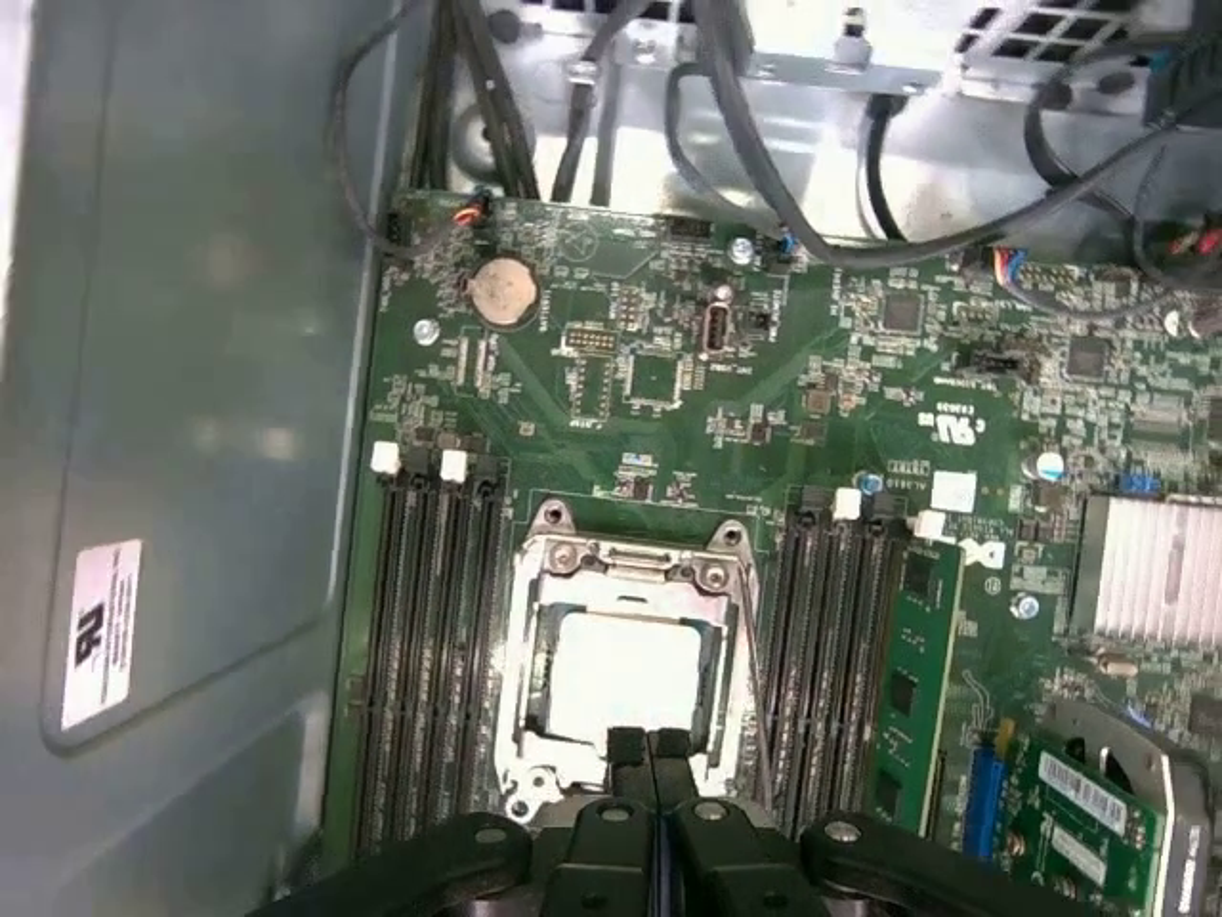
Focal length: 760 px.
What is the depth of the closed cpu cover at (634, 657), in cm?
23.6
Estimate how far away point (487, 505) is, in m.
0.233
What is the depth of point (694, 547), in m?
0.233
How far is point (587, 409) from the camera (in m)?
0.236
